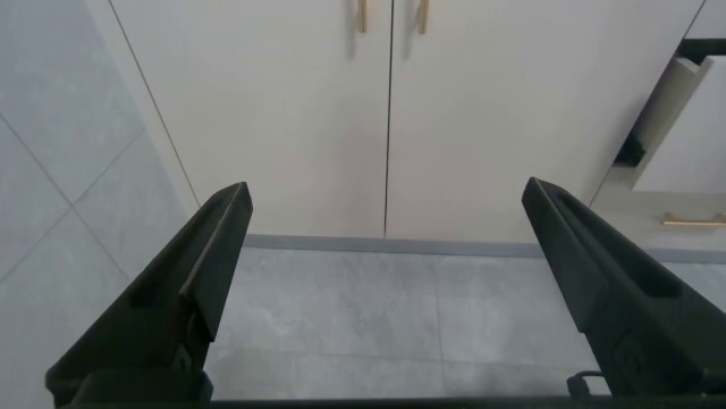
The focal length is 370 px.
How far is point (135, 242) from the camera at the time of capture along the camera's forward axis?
666 millimetres

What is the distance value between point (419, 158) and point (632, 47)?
0.371 metres

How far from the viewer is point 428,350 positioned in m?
0.793

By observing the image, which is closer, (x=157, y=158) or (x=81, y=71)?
(x=81, y=71)

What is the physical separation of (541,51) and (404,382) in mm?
648

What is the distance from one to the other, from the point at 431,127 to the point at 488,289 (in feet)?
1.484

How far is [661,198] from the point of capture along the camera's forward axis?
0.760 meters

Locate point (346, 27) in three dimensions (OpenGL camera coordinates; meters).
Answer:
(-0.023, 0.272, -0.550)

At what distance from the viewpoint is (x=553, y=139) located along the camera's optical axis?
665 mm

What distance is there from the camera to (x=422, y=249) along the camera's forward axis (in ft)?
3.181

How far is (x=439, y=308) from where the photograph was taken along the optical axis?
0.866 metres

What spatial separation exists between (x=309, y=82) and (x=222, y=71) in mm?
143

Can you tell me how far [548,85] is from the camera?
595 mm

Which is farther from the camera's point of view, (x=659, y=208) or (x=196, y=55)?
(x=659, y=208)

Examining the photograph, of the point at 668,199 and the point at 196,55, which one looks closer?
the point at 196,55

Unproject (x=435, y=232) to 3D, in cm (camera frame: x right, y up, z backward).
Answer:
(17.0, -5.3, -86.2)

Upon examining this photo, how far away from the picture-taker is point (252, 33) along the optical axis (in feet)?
1.843

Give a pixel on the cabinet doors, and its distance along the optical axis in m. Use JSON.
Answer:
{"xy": [396, 114], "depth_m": 0.648}
